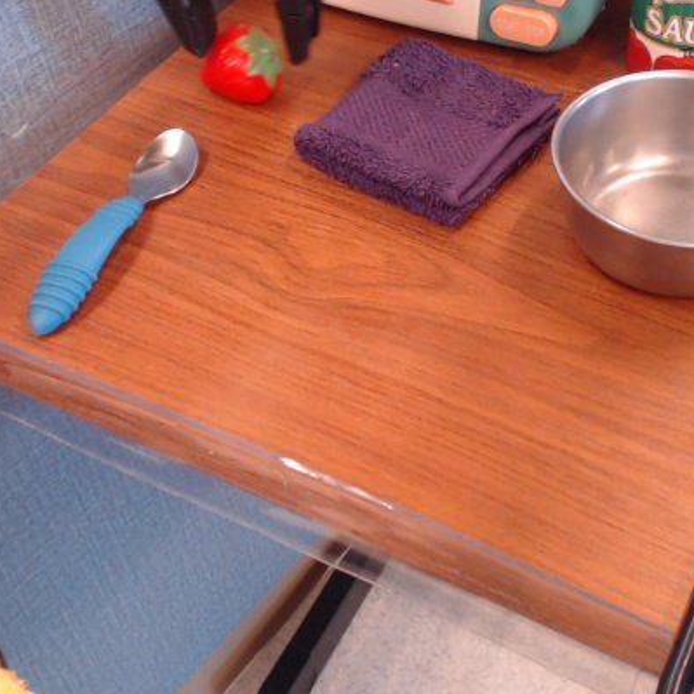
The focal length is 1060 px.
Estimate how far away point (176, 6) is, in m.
0.52
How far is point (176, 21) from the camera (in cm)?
53.3
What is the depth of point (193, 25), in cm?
53.9
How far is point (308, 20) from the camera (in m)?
0.52
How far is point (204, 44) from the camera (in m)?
0.55
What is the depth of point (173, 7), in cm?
52.5
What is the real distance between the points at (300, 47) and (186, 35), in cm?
6.0
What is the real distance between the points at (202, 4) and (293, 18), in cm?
6.2
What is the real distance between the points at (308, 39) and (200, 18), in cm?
6.3
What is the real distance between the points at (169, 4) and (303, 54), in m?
0.07
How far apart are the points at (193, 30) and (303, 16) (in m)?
0.07
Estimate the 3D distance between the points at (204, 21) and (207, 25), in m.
0.005
